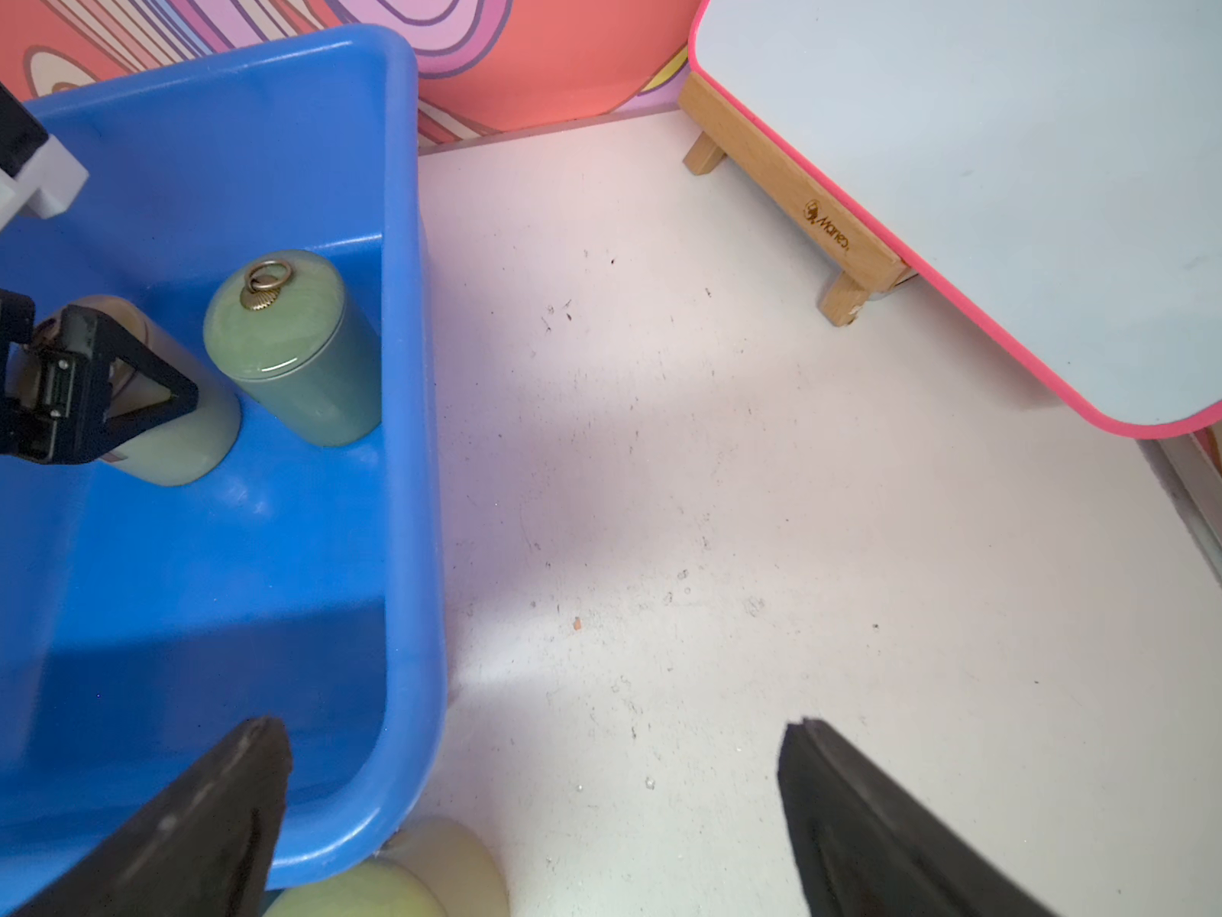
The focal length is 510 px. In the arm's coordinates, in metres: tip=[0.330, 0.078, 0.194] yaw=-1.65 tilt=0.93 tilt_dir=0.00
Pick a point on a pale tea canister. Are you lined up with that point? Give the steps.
Pale tea canister: pixel (184, 436)
Going straight down, the gripper lands at: (585, 738)
Error right in the image: about -0.247 m
Error up in the image: about 0.157 m
Image right, in the arm's axes = (cos(yaw), sin(yaw)) = (cos(-1.65), sin(-1.65)) = (-0.079, -0.997)
Image up, in the arm's axes = (-sin(yaw), cos(yaw)) = (0.997, -0.079)
Move = error right * image right + error up * image up = -0.247 * (-0.079, -0.997) + 0.157 * (0.997, -0.079) = (0.176, 0.234) m
Target = tip + move = (0.330, 0.078) + (0.176, 0.234) = (0.506, 0.312) m
Length of the move = sqrt(0.176^2 + 0.234^2) = 0.293 m
Lined up (within 0.02 m)? 0.293 >= 0.02, so no
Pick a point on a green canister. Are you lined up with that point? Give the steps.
Green canister: pixel (295, 350)
Going straight down, the gripper lands at: (585, 738)
Error right in the image: about -0.145 m
Error up in the image: about 0.170 m
Image right, in the arm's axes = (cos(yaw), sin(yaw)) = (cos(-1.65), sin(-1.65)) = (-0.079, -0.997)
Image up, in the arm's axes = (-sin(yaw), cos(yaw)) = (0.997, -0.079)
Move = error right * image right + error up * image up = -0.145 * (-0.079, -0.997) + 0.170 * (0.997, -0.079) = (0.181, 0.131) m
Target = tip + move = (0.330, 0.078) + (0.181, 0.131) = (0.511, 0.209) m
Length of the move = sqrt(0.181^2 + 0.131^2) = 0.223 m
Lined up (within 0.02 m)? 0.223 >= 0.02, so no
